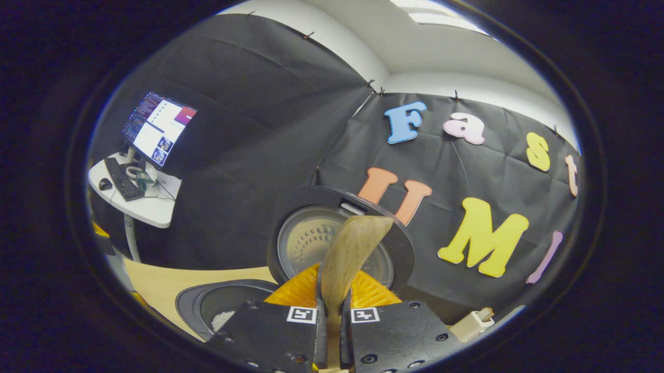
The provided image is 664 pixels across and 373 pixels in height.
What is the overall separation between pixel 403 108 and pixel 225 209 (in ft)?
4.19

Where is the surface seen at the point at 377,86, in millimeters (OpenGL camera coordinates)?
(437, 1183, -1172)

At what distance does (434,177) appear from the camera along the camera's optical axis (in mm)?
642

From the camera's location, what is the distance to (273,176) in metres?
0.87

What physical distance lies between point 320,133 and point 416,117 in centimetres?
59.4

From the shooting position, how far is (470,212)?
499 mm

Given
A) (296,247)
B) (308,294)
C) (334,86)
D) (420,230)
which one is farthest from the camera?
(334,86)

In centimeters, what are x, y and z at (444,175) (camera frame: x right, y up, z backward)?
(50.1, 12.9, -61.2)

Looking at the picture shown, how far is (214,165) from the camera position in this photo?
0.81 m

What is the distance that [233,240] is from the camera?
836mm

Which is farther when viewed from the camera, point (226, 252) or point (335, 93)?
point (335, 93)

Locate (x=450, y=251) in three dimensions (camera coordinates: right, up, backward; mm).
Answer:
(456, -212, -501)

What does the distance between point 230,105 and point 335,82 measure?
2.563ft

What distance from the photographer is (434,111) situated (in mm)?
747

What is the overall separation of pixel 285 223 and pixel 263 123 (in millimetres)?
908

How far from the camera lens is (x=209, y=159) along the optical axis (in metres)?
0.79

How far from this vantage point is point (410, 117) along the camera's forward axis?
82.7 cm

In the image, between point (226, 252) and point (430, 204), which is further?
point (226, 252)

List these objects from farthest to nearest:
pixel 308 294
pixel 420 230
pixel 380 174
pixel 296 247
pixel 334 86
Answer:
1. pixel 334 86
2. pixel 380 174
3. pixel 420 230
4. pixel 296 247
5. pixel 308 294

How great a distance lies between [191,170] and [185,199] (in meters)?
0.19

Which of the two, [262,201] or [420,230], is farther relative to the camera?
[262,201]

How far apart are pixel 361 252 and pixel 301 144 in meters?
0.93

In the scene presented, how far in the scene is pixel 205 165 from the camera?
77.9 cm
